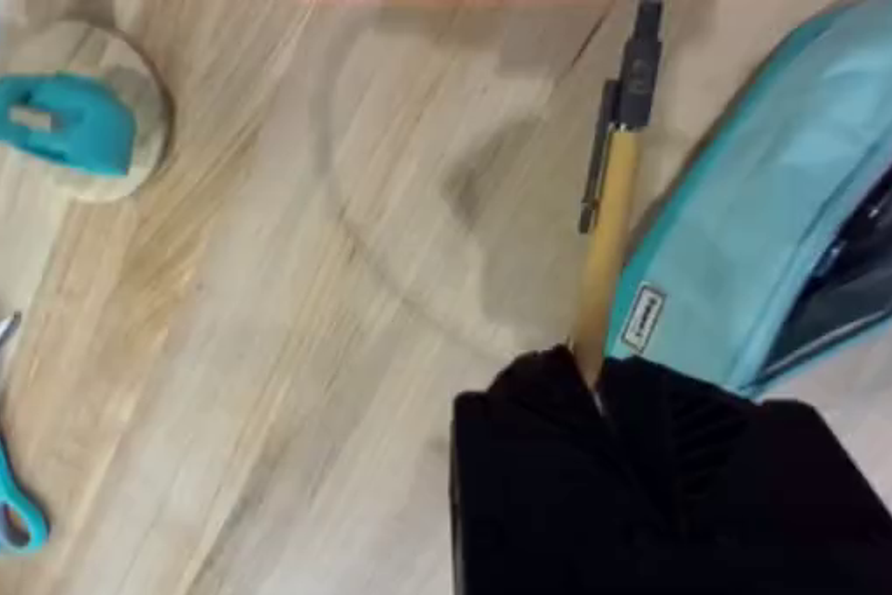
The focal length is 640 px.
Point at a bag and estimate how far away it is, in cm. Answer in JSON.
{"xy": [794, 247], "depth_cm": 26.5}
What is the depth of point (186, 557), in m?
0.473
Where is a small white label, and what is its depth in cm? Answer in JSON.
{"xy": [648, 307], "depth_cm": 32.5}
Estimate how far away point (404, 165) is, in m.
0.367
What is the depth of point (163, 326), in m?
0.420
